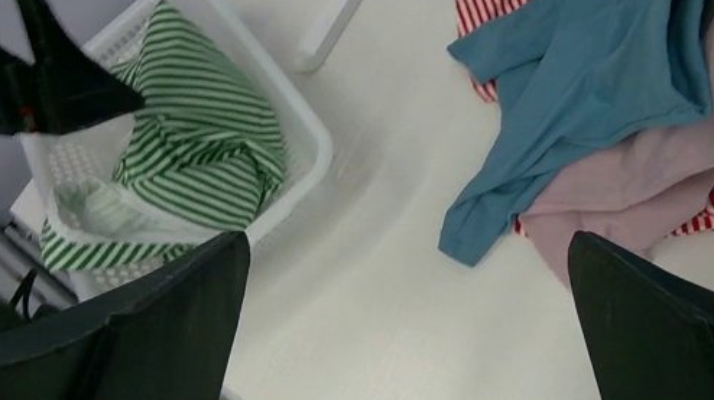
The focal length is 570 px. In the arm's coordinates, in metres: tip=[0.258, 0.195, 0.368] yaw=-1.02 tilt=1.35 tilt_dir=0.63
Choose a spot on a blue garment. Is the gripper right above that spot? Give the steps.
Blue garment: at (591, 64)
Going straight down, the gripper lands at: (551, 384)
Gap right in the picture ≈ 0.067 m
Gap up in the picture ≈ 0.236 m
Picture right, in the arm's axes = (cos(yaw), sin(yaw)) = (cos(-1.02), sin(-1.02)) = (0.523, -0.852)
Picture up, in the arm's axes = (-sin(yaw), cos(yaw)) = (0.852, 0.523)
Move = gap right × picture right + gap up × picture up = 0.067 × (0.523, -0.852) + 0.236 × (0.852, 0.523) = (0.236, 0.066) m
Target = tip + move = (0.258, 0.195) + (0.236, 0.066) = (0.494, 0.261) m
Distance to move = √(0.236² + 0.066²) = 0.245 m
Lined up (within 0.02 m)? 0.245 ≥ 0.02, so no
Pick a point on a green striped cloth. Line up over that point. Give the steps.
Green striped cloth: at (200, 169)
Going straight down, the gripper lands at: (551, 384)
Gap right in the picture ≈ -0.298 m
Gap up in the picture ≈ 0.193 m
Picture right, in the arm's axes = (cos(yaw), sin(yaw)) = (cos(-1.02), sin(-1.02)) = (0.523, -0.852)
Picture up, in the arm's axes = (-sin(yaw), cos(yaw)) = (0.852, 0.523)
Move = gap right × picture right + gap up × picture up = -0.298 × (0.523, -0.852) + 0.193 × (0.852, 0.523) = (0.009, 0.355) m
Target = tip + move = (0.258, 0.195) + (0.009, 0.355) = (0.267, 0.550) m
Distance to move = √(0.009² + 0.355²) = 0.355 m
Already lined up (within 0.02 m)? 0.355 ≥ 0.02, so no
